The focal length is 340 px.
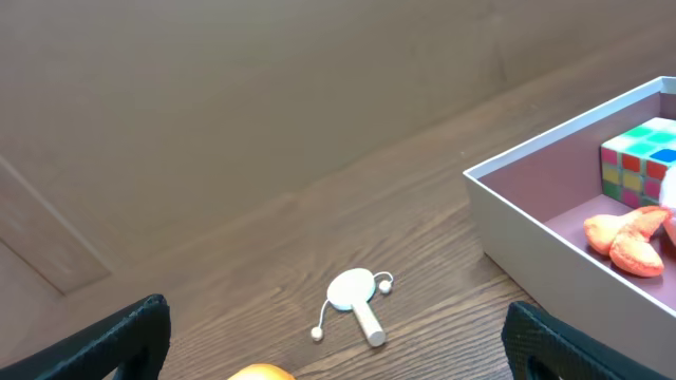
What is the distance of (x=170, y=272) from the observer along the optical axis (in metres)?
0.539

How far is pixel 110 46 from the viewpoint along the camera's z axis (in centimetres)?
47.9

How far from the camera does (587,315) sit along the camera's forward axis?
0.192 metres

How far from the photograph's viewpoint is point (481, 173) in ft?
0.953

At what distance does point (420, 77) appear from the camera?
1.890 ft

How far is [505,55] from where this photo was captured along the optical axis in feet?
1.923

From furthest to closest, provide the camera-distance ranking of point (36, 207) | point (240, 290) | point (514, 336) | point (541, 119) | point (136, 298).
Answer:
1. point (36, 207)
2. point (136, 298)
3. point (541, 119)
4. point (240, 290)
5. point (514, 336)

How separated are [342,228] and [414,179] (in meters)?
0.123

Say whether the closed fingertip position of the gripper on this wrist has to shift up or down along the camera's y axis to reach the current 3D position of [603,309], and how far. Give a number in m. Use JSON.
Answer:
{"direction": "down", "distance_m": 0.027}

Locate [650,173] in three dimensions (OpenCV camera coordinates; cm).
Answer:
(24.1, -1.3, 26.4)

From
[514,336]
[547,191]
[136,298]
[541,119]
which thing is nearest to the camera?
[514,336]

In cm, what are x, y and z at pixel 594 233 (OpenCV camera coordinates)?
(19.8, 3.3, 26.4)

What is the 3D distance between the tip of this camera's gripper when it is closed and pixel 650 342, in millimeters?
152

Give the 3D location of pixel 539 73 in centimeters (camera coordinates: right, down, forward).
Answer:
(35.7, -21.1, 61.0)

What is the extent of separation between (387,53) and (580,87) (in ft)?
0.975

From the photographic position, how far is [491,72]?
594mm

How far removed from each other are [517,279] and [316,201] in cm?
33.2

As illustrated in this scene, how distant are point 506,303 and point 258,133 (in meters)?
0.440

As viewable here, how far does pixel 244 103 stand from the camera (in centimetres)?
54.3

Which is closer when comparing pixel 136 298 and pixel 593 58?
pixel 136 298

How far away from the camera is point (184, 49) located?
0.496m

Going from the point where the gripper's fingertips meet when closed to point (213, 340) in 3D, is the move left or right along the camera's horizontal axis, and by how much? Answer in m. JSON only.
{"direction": "left", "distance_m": 0.135}

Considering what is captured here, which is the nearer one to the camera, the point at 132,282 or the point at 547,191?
the point at 547,191

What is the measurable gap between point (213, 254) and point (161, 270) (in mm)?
106

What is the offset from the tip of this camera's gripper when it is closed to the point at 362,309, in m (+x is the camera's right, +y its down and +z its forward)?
(0.021, 0.073, 0.211)

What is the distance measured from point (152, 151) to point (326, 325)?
41.3 cm

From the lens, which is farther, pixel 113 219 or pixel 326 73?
pixel 113 219
